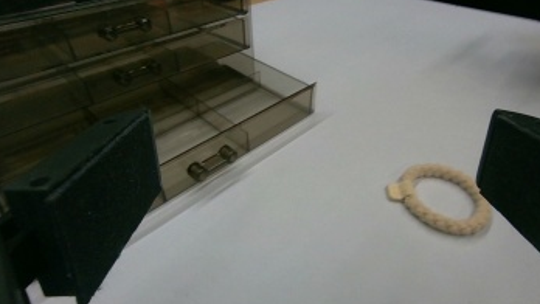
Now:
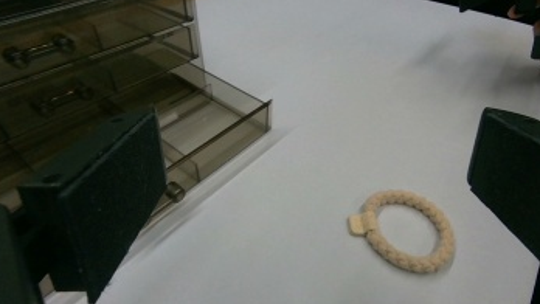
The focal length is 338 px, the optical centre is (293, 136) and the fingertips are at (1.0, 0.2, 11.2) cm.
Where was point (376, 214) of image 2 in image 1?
[413, 184]
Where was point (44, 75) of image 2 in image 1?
[122, 51]
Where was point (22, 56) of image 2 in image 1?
[112, 31]
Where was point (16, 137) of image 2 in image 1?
[97, 102]
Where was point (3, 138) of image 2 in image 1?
[86, 103]
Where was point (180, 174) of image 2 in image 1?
[231, 143]
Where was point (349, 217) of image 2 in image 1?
[388, 186]
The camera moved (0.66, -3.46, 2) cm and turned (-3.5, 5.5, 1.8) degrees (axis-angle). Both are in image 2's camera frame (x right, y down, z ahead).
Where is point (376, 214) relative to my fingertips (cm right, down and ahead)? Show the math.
Match in image 1: (413, 184)
Lens distortion: small
Corrected for the turn = (413, 184) rotated by (3.5, -5.5, -1.8) degrees = (378, 159)
Parallax in y = 159 − 214 = -55 px
Pixels from centre = 159 − 136 = 23 px
Depth = (focal length × move down − pixels from centre × move ahead) / parallax = (338 × (-3.46) − 23 × 2) / (-55) = (-1169.48 − 46) / (-55) = -1215.48 / (-55) = 22.1 cm
Right of the camera = (x − centre x) × depth / focal length = (376 − 293) × 22.1 / 338 = 5.4 cm
Down from the camera = (y − centre y) × depth / focal length = (214 − 136) × 22.1 / 338 = 5.1 cm
From the fingertips = (right, down, depth) − fingertips = (5.4, 5.1, 22.1) − (1.0, 0.2, 11.2) = (4.4, 4.9, 10.9) cm
Would the fingertips close on that exact spot? no
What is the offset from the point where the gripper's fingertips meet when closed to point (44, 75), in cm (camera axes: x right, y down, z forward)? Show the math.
Match in image 1: (122, 51)
Lens distortion: small
Corrected for the turn = (122, 51) rotated by (3.5, -5.5, -1.8) degrees = (72, 30)
Parallax in y = 30 − 75 = -45 px
Pixels from centre = 30 − 136 = -106 px
Depth = (focal length × move down − pixels from centre × move ahead) / parallax = (338 × (-3.46) − (-106) × 2) / (-45) = (-1169.48 − (-212)) / (-45) = -957.48 / (-45) = 21.3 cm
Right of the camera ≈ -15.9 cm
Down from the camera ≈ -3.9 cm
From the fingertips = (right, down, depth) − fingertips = (-15.9, -3.9, 21.3) − (1.0, 0.2, 11.2) = (-16.9, -4.1, 10.1) cm
Would the fingertips close on that exact spot? no
